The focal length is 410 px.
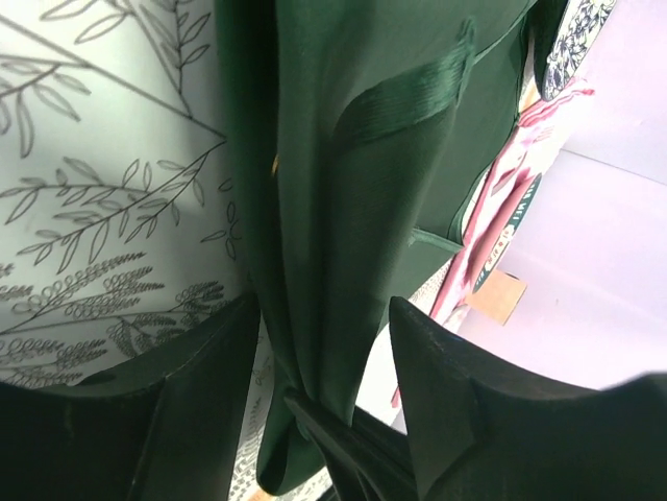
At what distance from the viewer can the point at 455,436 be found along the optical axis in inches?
2.95

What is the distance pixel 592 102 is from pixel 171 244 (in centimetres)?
77.0

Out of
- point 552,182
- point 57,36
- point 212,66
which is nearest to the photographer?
point 57,36

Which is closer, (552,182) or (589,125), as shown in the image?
(589,125)

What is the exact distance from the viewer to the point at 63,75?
68 millimetres

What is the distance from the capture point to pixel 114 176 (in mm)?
84

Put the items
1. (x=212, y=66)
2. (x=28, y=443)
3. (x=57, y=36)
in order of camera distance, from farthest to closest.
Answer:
(x=212, y=66), (x=57, y=36), (x=28, y=443)

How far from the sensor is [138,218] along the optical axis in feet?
0.308

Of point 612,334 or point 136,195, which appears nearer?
point 136,195

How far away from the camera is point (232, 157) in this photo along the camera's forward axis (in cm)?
10.2

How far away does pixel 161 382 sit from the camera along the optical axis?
7.0 centimetres

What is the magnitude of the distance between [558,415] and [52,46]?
89 millimetres

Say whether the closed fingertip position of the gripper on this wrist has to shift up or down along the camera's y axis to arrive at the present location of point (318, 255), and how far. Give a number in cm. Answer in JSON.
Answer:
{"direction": "up", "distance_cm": 1.8}

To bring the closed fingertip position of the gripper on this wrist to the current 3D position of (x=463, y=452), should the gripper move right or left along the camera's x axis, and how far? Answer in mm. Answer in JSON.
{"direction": "right", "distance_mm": 26}

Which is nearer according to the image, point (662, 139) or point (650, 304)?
point (662, 139)

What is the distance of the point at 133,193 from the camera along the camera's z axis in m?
0.090

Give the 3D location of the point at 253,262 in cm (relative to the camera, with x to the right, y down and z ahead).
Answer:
(-2.1, 0.2, 12.2)

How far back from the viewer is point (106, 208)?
0.086 metres

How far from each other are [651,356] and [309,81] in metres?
0.923

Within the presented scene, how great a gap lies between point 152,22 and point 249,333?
9.4 cm

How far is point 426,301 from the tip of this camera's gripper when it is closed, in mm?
341

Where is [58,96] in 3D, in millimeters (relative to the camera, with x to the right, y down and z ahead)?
(-45, -27, 69)

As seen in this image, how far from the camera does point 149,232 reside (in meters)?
0.099

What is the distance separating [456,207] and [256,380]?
0.216 metres

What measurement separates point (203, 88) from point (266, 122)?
0.016m

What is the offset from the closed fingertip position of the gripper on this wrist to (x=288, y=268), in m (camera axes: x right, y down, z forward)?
(-0.009, -0.014, -0.033)

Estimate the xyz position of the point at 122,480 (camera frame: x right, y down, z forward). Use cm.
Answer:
(-3.0, 3.3, 5.9)
